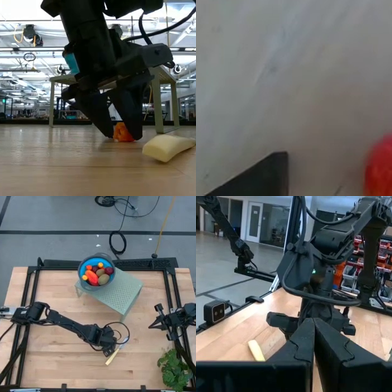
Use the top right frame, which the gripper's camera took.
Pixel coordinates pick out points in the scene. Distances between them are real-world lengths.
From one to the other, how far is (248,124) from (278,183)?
2.4 centimetres

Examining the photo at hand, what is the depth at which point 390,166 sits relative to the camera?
91 mm

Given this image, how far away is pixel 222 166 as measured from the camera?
112mm

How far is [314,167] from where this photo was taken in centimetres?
11.1

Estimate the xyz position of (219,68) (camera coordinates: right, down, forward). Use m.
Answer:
(-0.019, -0.008, 0.112)

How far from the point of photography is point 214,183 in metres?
0.112

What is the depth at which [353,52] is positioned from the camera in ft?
0.362

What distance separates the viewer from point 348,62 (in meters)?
0.110

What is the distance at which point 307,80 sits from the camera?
4.37 inches

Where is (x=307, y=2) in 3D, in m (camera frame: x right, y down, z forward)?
(0.004, -0.026, 0.111)

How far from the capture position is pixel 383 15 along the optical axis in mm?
110

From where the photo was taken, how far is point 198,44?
0.112 m

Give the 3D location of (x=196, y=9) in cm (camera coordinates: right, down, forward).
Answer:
(-2.5, -2.4, 11.2)
